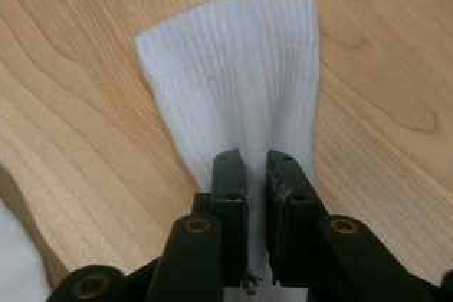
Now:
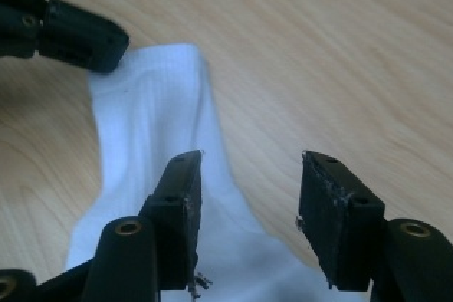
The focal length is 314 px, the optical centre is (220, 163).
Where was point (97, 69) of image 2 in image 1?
moved
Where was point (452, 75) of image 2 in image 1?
out of view
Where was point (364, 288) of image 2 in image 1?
on the gripper
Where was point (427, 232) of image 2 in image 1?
on the gripper
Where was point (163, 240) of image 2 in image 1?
on the gripper
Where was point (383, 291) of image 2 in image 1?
on the gripper
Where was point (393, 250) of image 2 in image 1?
on the gripper
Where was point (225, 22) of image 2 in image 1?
out of view
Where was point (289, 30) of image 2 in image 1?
out of view
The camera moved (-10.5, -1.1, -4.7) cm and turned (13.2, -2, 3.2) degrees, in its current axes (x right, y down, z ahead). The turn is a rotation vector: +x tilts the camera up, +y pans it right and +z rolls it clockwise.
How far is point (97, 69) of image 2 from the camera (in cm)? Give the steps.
Same point in image 1: it moved, so can't triangulate
Depth ~ 18.3 cm
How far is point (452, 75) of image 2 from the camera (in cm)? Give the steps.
Same point in image 1: out of view, so can't triangulate
Depth ~ 19.8 cm
